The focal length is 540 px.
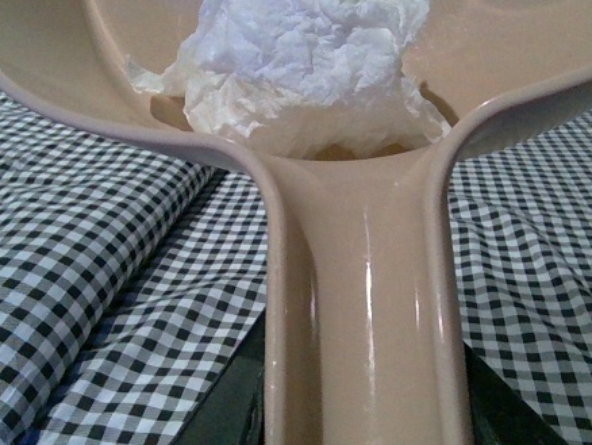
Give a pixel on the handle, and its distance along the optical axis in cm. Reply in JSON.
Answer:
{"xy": [362, 328], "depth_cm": 8.1}

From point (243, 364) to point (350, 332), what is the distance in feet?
0.054

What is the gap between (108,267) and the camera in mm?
494

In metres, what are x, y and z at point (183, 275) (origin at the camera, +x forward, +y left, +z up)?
(0.582, 0.121, -0.056)

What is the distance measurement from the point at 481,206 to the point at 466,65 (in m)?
0.573

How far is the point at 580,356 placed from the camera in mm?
441

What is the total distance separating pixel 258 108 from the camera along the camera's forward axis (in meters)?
0.128

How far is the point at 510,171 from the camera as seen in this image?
823 millimetres

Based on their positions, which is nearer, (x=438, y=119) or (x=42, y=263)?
(x=438, y=119)

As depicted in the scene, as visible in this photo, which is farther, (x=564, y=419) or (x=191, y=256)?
(x=191, y=256)

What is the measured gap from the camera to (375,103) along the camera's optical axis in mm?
130

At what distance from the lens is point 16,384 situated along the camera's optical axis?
1.261 feet

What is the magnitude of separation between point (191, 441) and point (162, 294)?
49.7cm

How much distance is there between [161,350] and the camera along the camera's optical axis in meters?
0.465

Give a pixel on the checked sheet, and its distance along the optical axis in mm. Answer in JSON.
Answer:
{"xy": [33, 260], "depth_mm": 452}

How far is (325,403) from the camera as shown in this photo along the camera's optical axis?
0.078m

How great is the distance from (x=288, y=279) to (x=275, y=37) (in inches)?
3.10

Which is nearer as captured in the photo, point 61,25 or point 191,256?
point 61,25

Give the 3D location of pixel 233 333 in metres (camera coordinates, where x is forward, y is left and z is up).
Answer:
(0.486, 0.056, -0.099)
